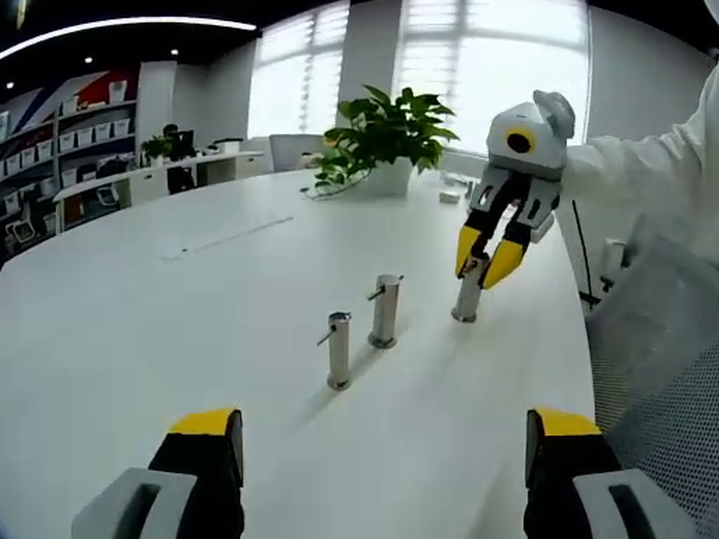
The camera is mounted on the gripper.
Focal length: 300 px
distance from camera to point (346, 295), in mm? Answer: approximately 345 millimetres
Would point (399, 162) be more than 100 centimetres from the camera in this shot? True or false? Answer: false
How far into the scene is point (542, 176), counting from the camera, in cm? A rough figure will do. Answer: approximately 23 centimetres
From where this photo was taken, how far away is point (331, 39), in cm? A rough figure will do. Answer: approximately 260 centimetres
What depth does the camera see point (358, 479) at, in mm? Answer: approximately 146 millimetres
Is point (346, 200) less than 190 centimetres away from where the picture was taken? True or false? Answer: true
